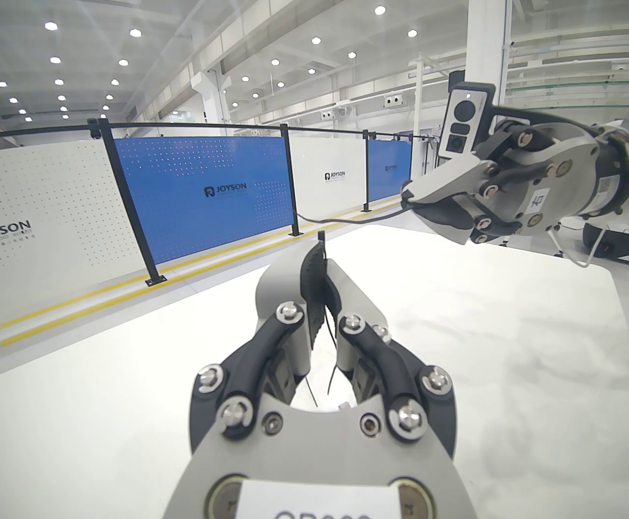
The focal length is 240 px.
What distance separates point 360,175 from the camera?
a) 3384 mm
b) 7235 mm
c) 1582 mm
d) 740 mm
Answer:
a
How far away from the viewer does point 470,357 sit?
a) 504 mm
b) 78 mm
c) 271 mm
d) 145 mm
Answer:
c
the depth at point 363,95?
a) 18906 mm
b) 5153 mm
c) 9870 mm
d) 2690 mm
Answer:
b
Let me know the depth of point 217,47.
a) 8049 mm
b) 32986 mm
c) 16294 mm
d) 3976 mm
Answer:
d
